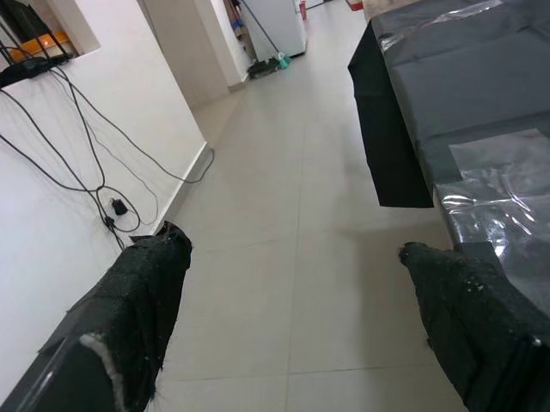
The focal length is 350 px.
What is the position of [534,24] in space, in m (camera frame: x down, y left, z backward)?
(-0.212, -0.295, -0.403)

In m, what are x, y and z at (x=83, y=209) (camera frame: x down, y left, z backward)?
(0.004, 0.723, -1.307)

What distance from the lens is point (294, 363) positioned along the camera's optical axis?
0.963 metres

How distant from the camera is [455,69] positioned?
38.4 cm

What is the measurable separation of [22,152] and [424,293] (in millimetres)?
1345

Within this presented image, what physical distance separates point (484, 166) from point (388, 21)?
531 millimetres

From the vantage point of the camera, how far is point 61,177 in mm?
1235

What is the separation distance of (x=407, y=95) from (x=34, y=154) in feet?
4.008

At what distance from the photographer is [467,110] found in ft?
1.025

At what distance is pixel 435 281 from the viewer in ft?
0.283

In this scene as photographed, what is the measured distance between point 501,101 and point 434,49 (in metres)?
0.175

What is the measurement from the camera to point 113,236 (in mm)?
1426

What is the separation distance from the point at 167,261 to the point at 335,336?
0.984m

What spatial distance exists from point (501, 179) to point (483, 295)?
0.194m

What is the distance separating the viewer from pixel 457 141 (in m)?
0.280

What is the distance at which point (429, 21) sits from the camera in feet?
1.733

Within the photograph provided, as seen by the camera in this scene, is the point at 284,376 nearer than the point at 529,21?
No

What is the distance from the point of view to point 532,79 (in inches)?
12.43

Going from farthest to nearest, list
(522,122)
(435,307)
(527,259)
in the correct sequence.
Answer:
(522,122) > (527,259) > (435,307)

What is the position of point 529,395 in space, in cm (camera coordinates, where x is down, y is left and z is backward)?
(3.5, -4.7, -6.6)

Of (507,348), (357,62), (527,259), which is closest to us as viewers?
(507,348)

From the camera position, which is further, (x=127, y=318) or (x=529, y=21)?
(x=529, y=21)

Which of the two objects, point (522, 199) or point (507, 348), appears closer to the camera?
point (507, 348)
